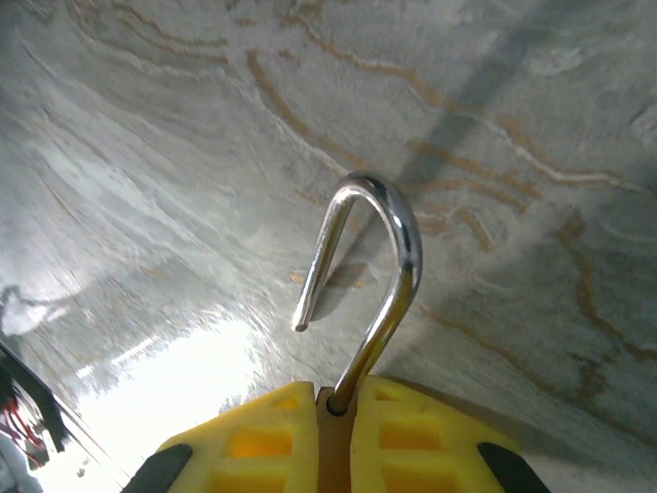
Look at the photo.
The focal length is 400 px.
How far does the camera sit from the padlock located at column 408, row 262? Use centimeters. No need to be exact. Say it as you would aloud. Six centimetres
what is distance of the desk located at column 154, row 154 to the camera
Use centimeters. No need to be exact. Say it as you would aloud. Eleven centimetres
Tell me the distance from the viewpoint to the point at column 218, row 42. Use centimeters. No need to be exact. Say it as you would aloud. Nine centimetres
